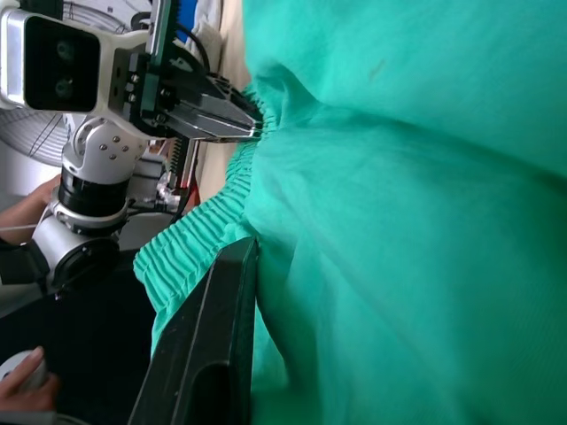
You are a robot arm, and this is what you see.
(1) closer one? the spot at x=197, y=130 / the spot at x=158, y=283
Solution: The spot at x=158, y=283
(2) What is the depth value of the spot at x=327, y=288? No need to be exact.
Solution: 76 millimetres
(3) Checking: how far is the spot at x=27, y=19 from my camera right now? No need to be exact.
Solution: 143 millimetres
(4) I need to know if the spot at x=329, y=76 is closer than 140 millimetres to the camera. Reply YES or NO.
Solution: YES
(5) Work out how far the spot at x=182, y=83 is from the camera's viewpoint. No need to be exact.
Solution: 173 millimetres
